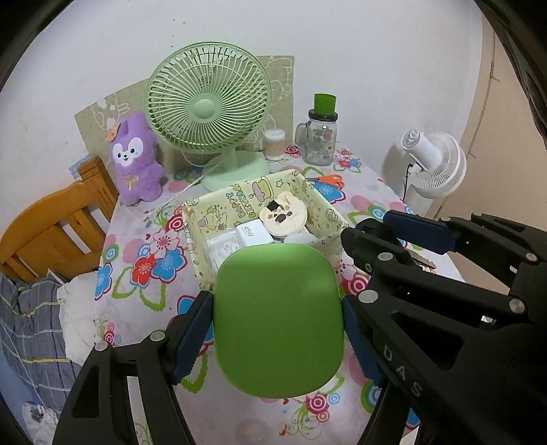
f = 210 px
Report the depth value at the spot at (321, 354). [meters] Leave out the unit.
0.096
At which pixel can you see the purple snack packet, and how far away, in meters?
no purple snack packet in this image
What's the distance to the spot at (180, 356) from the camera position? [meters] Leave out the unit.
0.066
